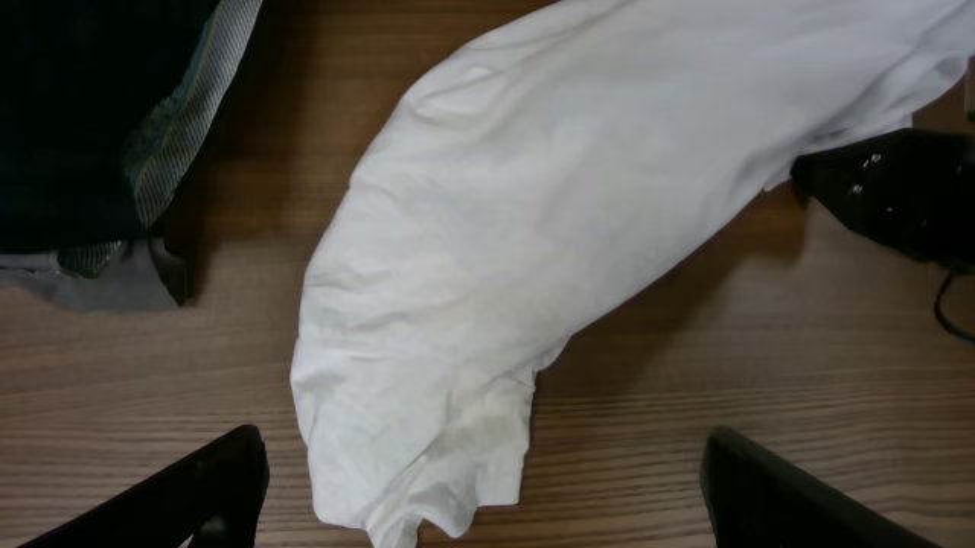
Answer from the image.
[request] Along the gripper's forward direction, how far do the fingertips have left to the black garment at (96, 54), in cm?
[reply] 17.9 cm
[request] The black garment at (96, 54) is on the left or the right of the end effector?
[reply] left
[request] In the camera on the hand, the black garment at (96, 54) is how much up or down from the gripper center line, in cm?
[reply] 6.4 cm up
